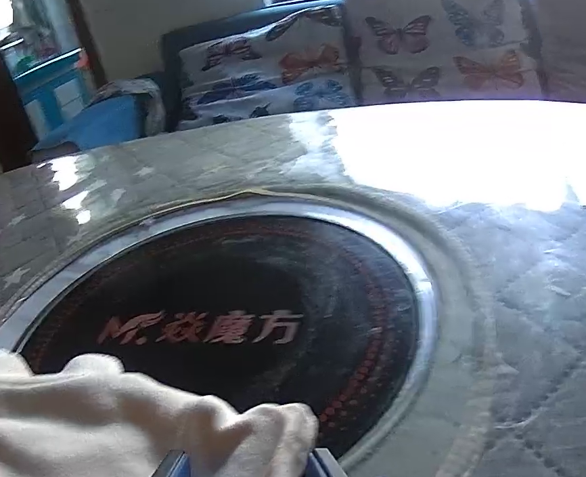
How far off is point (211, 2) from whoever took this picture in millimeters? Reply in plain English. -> Depth: 1888 mm.
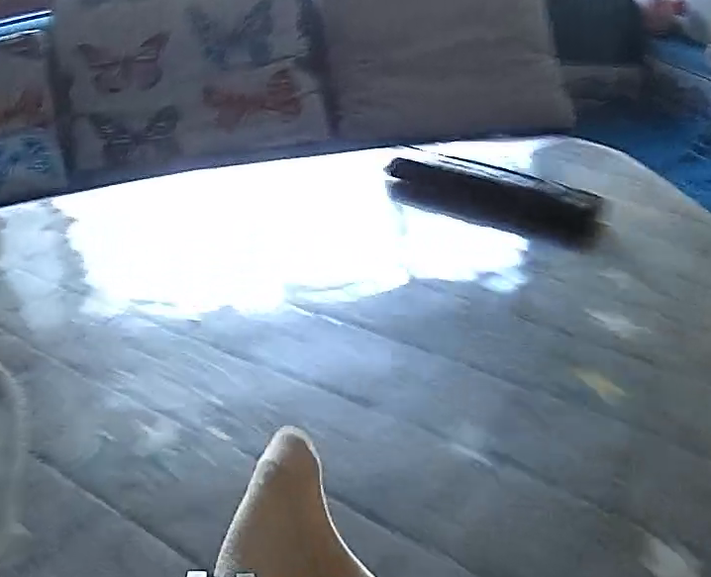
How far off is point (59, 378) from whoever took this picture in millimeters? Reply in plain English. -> Depth: 338 mm.
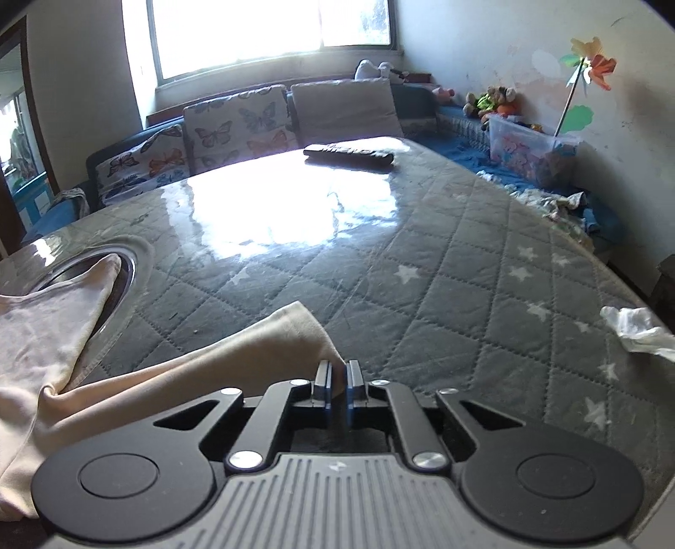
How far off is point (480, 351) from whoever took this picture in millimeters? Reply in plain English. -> Depth: 189 mm.
